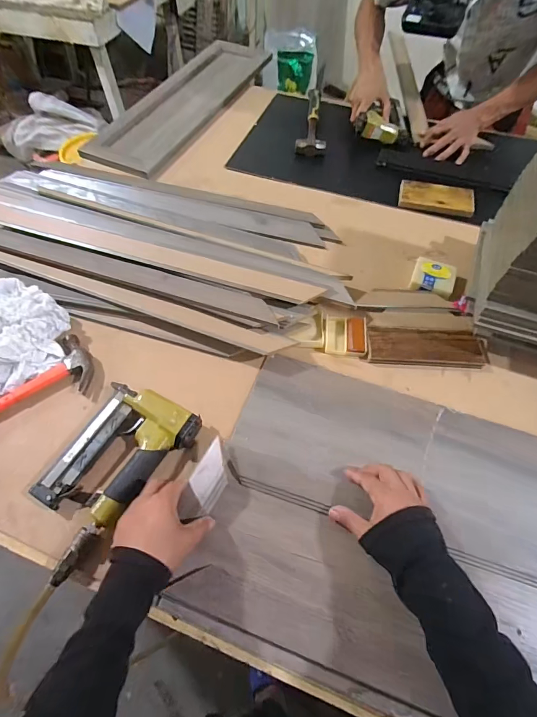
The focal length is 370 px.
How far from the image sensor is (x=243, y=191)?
2.657ft

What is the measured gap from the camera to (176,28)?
193.5cm

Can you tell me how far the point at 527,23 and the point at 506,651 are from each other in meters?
1.113

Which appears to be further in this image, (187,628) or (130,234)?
(130,234)

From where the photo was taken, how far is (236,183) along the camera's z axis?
824mm

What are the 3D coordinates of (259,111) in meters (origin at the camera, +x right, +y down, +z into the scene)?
(-0.024, -0.654, 0.971)

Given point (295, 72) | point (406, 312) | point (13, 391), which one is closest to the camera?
point (13, 391)

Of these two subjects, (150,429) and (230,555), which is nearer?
(230,555)

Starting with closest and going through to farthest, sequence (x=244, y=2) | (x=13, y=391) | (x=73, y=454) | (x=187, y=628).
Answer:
(x=187, y=628) < (x=73, y=454) < (x=13, y=391) < (x=244, y=2)

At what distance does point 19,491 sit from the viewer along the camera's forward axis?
490mm

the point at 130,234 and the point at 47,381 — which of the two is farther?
the point at 130,234

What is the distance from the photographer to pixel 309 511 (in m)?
0.465

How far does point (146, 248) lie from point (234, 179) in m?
0.311

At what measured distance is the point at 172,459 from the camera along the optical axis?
20.25 inches

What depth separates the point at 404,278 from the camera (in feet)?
2.242

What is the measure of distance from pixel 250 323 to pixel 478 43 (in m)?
0.873

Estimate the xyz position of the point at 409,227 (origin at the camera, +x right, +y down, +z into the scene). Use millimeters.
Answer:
(287, -265, 744)

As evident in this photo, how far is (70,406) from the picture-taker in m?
0.550

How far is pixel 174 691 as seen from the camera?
100.0 cm

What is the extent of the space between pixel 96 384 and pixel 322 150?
2.372ft

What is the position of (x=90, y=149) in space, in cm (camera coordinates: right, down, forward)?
(-40.3, -47.3, 83.2)

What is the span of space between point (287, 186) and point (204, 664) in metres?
1.266

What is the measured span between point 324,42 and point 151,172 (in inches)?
66.96
